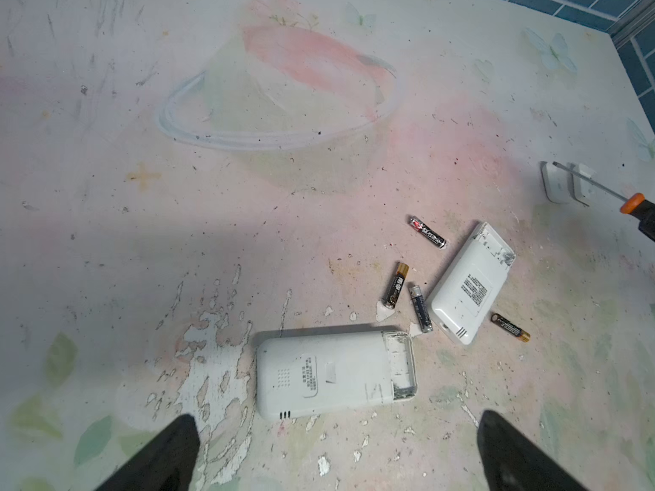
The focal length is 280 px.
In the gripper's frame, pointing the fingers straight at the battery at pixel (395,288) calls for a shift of 59 millimeters right and 55 millimeters down.
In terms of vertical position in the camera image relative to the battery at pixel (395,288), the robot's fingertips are further down.
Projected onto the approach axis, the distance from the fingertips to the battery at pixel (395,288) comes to 166 millimeters.
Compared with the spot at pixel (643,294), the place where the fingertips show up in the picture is lower.
